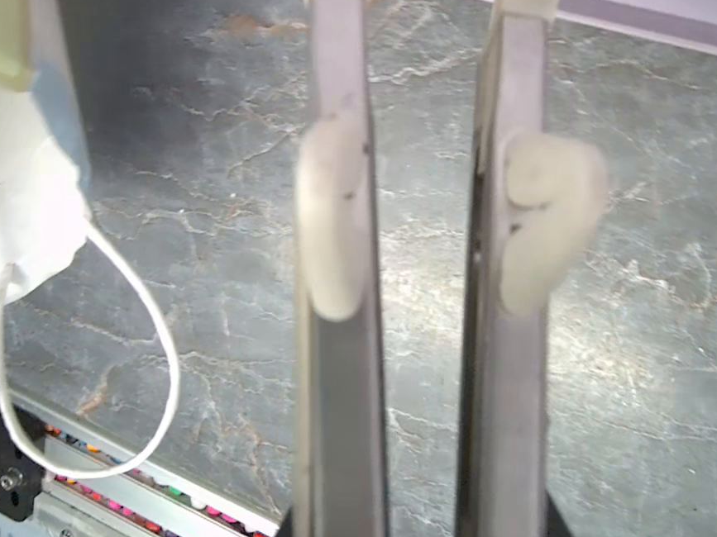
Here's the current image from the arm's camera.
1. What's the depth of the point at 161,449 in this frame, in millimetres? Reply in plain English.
From the lens, the point at 161,449 is about 368 millimetres away.
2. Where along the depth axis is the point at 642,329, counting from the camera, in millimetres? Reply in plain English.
The range from the camera to the point at 642,329 is 237 millimetres.
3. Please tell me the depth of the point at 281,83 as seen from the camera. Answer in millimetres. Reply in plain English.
Looking through the camera, the point at 281,83 is about 266 millimetres away.
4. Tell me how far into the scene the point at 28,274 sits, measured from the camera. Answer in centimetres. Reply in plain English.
Along the camera's viewing axis, the point at 28,274 is 27.2 centimetres out.
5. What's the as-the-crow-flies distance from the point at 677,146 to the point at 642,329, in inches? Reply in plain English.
The segment joining the point at 677,146 and the point at 642,329 has a length of 3.0 inches.
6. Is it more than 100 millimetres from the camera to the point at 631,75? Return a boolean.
True
